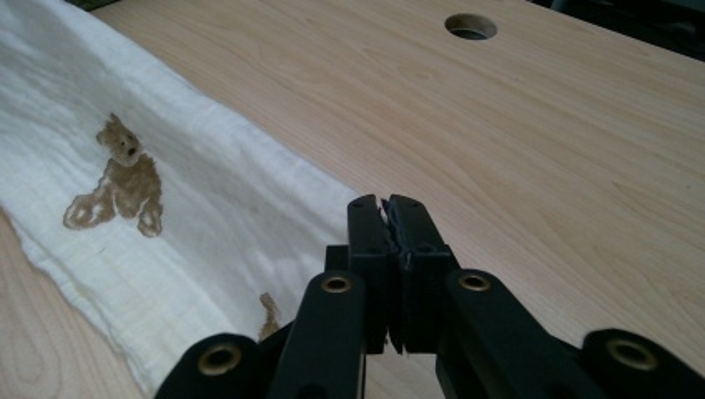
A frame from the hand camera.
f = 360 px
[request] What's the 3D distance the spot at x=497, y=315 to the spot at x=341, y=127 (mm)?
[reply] 215 millimeters
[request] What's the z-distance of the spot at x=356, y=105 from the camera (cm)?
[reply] 27 centimeters
